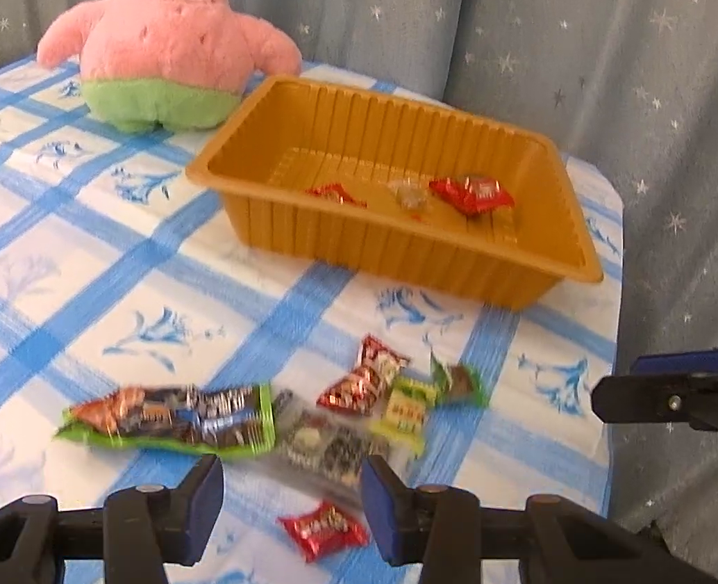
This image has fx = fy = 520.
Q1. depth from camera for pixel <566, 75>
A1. 24.0 in

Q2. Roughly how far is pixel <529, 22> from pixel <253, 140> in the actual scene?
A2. 17.7 in

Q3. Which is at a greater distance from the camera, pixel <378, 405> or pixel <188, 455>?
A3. Pixel <378, 405>

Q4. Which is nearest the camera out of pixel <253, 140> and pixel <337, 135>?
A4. Pixel <253, 140>

